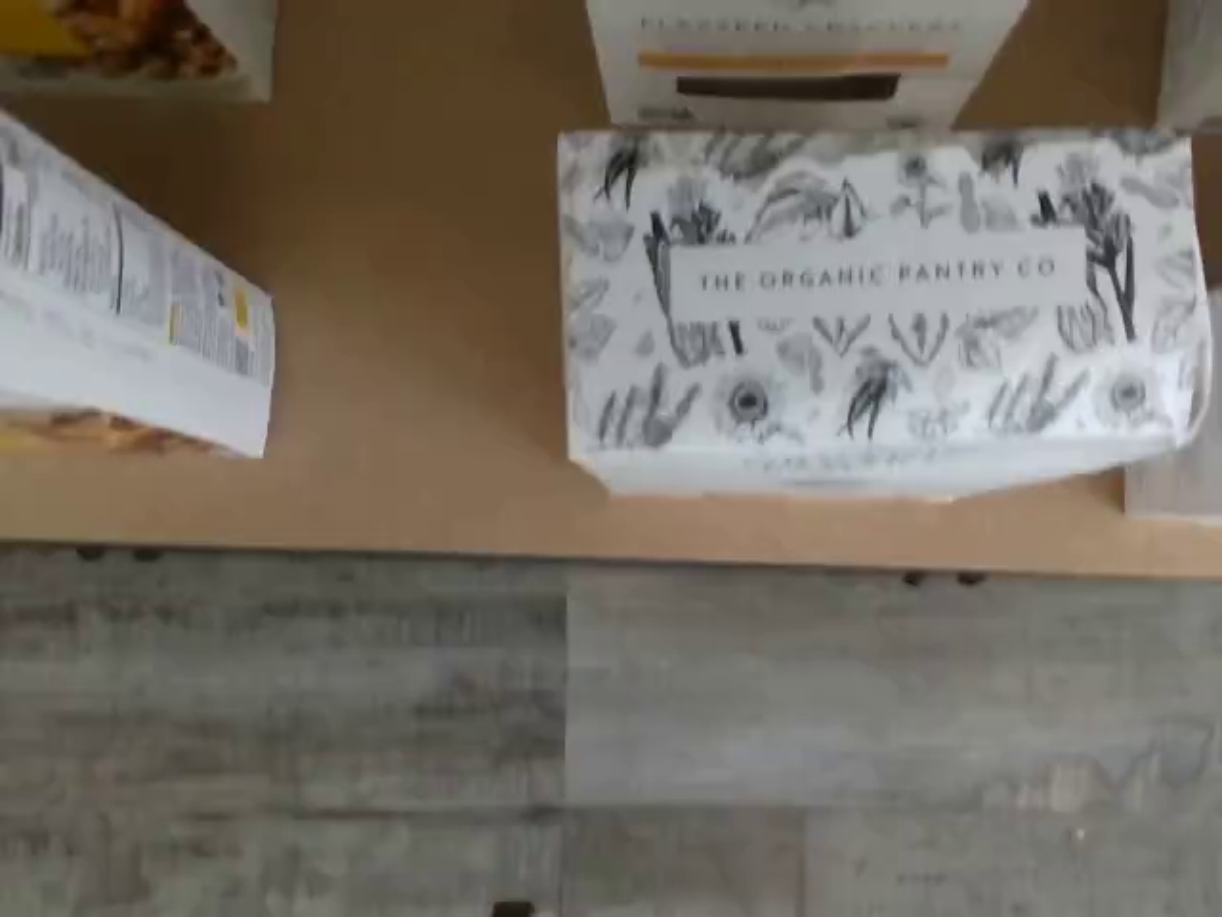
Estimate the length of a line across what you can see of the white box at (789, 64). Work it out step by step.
Real size ≈ 10.7 cm
Endpoints: (602, 64), (988, 64)
Size in the image = 988 - 602 = 386 px
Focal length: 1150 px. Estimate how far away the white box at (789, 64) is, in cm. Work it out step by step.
Depth = focal length * real size / size in the image = 1150 * 10.7 / 386 = 31.9 cm
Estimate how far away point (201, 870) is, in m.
0.47
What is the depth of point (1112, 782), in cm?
46.1
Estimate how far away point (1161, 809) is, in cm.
46.0
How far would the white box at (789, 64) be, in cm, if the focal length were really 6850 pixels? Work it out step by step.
Depth = focal length * real size / size in the image = 6850 * 10.7 / 386 = 189.9 cm
